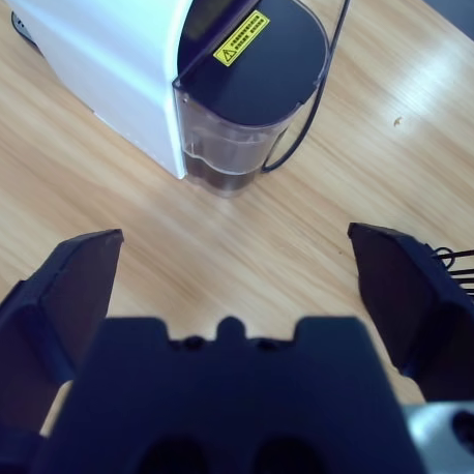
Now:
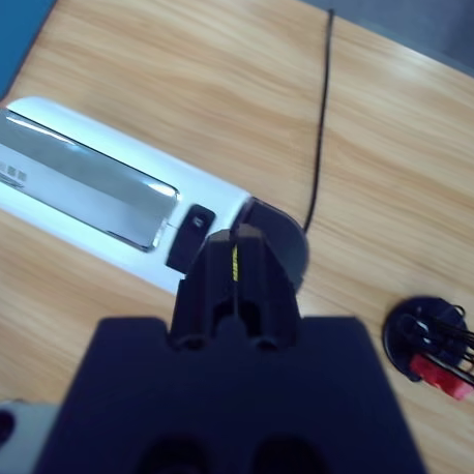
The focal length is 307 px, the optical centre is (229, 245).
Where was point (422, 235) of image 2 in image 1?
[416, 177]
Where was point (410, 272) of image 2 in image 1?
[398, 213]
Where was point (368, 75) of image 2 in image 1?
[386, 13]
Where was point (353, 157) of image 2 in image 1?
[359, 83]
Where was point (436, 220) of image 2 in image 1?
[431, 166]
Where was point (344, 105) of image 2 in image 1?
[358, 31]
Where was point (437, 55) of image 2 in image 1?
hidden
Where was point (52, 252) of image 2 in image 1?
out of view
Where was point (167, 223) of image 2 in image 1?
out of view
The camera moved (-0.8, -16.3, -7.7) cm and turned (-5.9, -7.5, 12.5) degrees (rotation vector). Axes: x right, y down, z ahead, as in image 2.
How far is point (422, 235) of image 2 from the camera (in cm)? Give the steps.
Match in image 1: (416, 177)
Lens distortion: small
With the camera's turn undone = (416, 177) rotated by (5.9, 7.5, -12.5) degrees = (458, 85)
Disparity in y = 85 − 235 = -150 px
Pixels from centre = 85 − 245 = -160 px
Depth = (focal length × move down − pixels from centre × move ahead) ÷ disparity = (307 × (-16.3) − (-160) × (-7.7)) ÷ (-150) = (-5004.1 − 1232) ÷ (-150) = -6236.1 ÷ (-150) = 41.6 cm
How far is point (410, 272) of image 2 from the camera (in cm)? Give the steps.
Match in image 1: (398, 213)
Lens distortion: small
With the camera's turn undone = (398, 213) rotated by (5.9, 7.5, -12.5) degrees = (443, 132)
Disparity in y = 132 − 272 = -140 px
Pixels from centre = 132 − 245 = -113 px
Depth = (focal length × move down − pixels from centre × move ahead) ÷ disparity = (307 × (-16.3) − (-113) × (-7.7)) ÷ (-140) = (-5004.1 − 870.1) ÷ (-140) = -5874.2 ÷ (-140) = 42.0 cm
